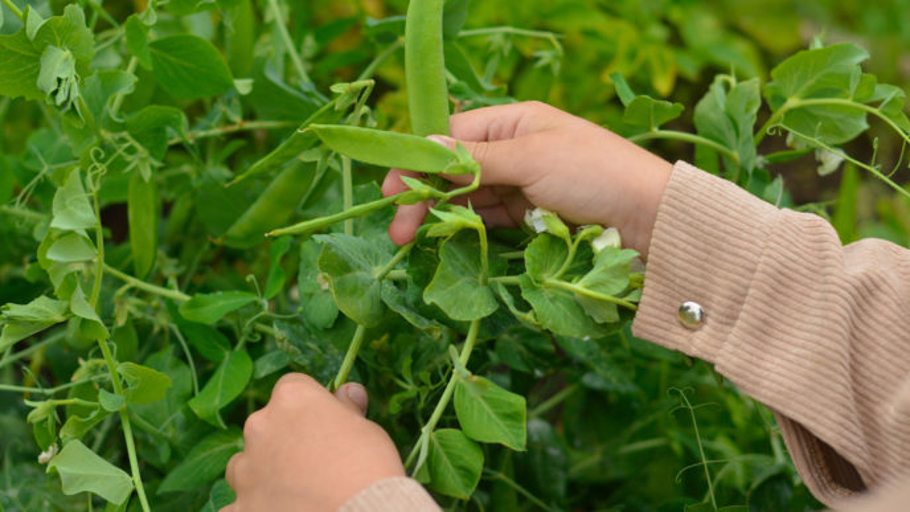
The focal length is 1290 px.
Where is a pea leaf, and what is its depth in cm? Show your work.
Position in the image: (820, 85)
Edges: (815, 48), (827, 143)
Span in the image = sqrt((827 - 815)^2 + (143 - 48)^2) = 96 px
Actual span ≈ 5.0 cm
Depth = focal length * actual span / span in the image = 1290 * 5.0 / 96 = 67.2 cm
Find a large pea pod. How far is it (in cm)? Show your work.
Position in the image: (271, 205)
Edges: (232, 246), (314, 164)
Span in the image = sqrt((314 - 232)^2 + (246 - 164)^2) = 116 px
Actual span ≈ 6.2 cm
Depth = focal length * actual span / span in the image = 1290 * 6.2 / 116 = 68.9 cm
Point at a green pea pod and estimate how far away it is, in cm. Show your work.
Position in the image: (386, 148)
Edges: (307, 130), (456, 162)
Span in the image = sqrt((456 - 307)^2 + (162 - 130)^2) = 152 px
Actual span ≈ 6.9 cm
Depth = focal length * actual span / span in the image = 1290 * 6.9 / 152 = 58.6 cm
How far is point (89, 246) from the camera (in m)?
0.59
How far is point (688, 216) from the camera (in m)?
0.60
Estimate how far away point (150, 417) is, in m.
0.68
